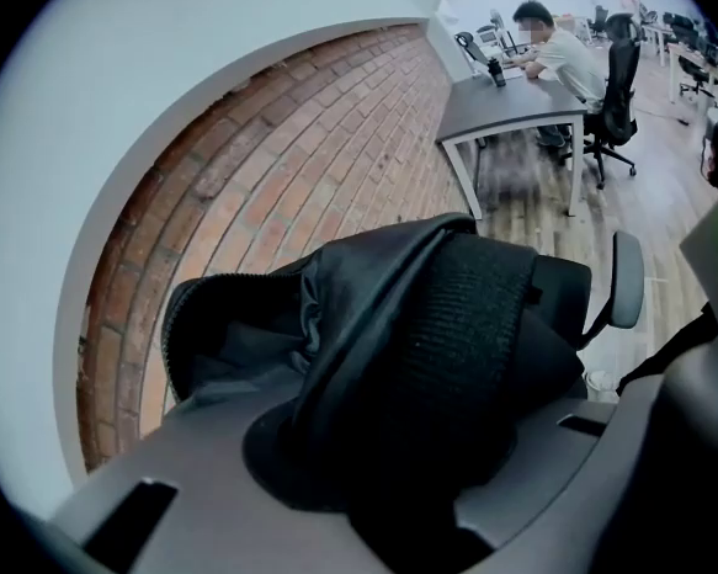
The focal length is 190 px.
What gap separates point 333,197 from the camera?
0.487 metres

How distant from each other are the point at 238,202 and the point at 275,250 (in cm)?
13.2

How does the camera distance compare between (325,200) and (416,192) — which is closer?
(325,200)

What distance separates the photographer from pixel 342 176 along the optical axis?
498 mm

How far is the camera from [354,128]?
497 millimetres

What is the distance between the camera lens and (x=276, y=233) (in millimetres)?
403

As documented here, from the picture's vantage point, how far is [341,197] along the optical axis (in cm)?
50.5

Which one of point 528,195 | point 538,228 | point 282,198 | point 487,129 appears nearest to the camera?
point 282,198

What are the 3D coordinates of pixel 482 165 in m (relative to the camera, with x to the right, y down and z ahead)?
(1.157, -1.162, 1.361)

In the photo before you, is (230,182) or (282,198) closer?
(230,182)

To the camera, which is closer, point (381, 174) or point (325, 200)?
point (325, 200)

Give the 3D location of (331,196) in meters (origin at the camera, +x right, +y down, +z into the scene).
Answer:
(-0.077, -0.251, 0.484)

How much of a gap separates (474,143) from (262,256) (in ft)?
7.008

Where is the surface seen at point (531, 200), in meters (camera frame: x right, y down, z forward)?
(1.246, -0.635, 0.960)

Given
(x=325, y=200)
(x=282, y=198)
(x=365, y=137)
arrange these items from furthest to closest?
1. (x=365, y=137)
2. (x=325, y=200)
3. (x=282, y=198)

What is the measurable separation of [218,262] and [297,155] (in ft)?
1.043

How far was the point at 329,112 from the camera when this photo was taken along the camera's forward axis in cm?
43.2

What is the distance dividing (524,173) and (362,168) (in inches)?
60.38

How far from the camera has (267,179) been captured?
370mm

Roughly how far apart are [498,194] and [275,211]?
1.619m

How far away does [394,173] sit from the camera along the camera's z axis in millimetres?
639

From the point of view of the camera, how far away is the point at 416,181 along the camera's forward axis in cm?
73.6

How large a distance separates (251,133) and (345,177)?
277 mm
